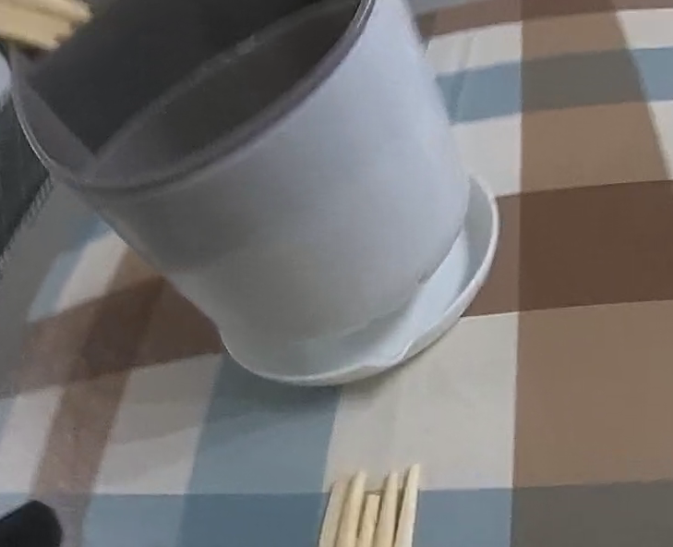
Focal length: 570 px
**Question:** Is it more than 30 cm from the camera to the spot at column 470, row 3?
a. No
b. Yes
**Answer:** b. Yes

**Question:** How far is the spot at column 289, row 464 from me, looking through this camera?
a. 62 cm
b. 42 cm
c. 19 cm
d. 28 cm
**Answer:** c. 19 cm

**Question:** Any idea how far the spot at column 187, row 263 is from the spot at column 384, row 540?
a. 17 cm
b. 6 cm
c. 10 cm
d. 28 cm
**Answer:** c. 10 cm

